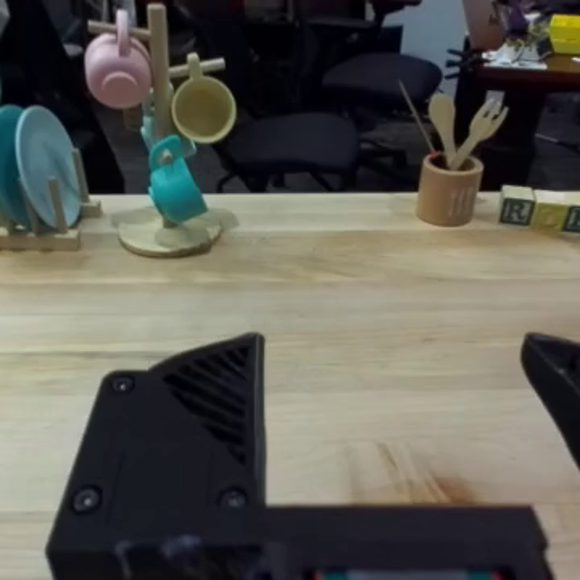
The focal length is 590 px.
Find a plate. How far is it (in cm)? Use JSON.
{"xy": [42, 139], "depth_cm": 56.4}
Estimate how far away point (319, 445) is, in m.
0.376
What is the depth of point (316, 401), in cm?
40.6
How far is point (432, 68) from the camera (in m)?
2.475
